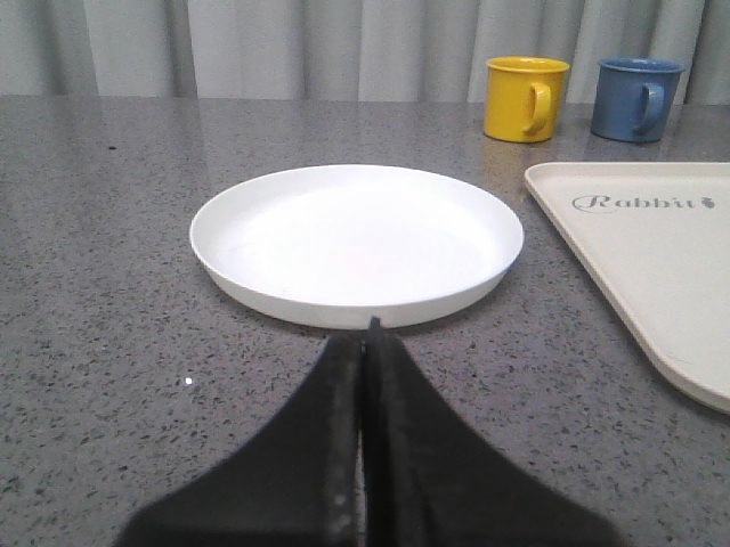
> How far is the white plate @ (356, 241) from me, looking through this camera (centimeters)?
Estimated at 33.9 centimeters.
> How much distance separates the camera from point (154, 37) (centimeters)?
It's about 67.1 centimeters away.
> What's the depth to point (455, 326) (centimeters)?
Roughly 26.0 centimeters.
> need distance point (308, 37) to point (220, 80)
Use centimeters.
It comes to 12.1 centimeters.
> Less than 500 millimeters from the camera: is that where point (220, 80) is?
no
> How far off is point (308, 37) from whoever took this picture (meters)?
0.687 meters.
